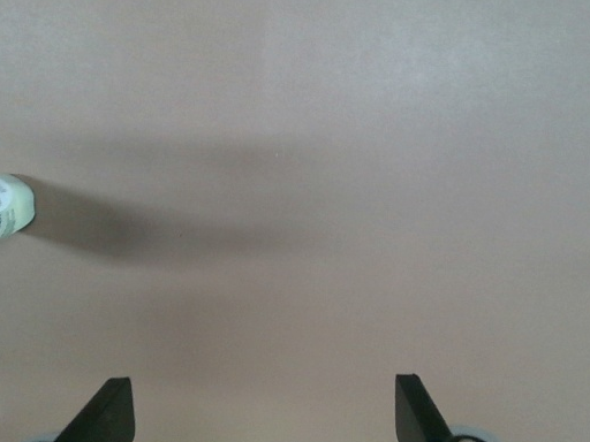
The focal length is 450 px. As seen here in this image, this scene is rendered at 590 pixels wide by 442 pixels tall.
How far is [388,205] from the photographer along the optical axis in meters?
0.511

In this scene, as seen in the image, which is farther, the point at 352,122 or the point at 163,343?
the point at 163,343

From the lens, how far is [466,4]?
45.0cm

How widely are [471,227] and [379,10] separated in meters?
0.258

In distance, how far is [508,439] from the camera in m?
0.582

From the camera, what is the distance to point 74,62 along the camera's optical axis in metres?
0.495

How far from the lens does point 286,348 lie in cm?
56.9

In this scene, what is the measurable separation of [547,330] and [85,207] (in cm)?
58.1

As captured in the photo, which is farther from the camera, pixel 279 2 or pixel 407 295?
pixel 407 295

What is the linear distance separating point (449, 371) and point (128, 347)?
0.417 m

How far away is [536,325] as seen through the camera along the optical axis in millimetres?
537

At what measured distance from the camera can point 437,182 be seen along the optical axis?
501 mm

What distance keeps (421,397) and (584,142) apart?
46.4cm

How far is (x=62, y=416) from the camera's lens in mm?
622

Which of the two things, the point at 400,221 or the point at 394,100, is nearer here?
the point at 394,100

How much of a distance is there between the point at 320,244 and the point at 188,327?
20.4cm

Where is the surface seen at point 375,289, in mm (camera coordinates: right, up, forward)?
(97, -83, 540)

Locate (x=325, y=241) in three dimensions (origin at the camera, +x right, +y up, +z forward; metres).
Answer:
(0.036, -0.024, 0.528)

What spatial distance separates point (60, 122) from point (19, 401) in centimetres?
40.2

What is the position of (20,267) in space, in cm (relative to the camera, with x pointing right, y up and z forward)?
(-35.2, -6.0, 56.6)

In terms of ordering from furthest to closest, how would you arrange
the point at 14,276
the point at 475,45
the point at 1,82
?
1. the point at 14,276
2. the point at 1,82
3. the point at 475,45

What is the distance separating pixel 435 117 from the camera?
482 mm

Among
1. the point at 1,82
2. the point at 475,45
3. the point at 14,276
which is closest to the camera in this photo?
the point at 475,45
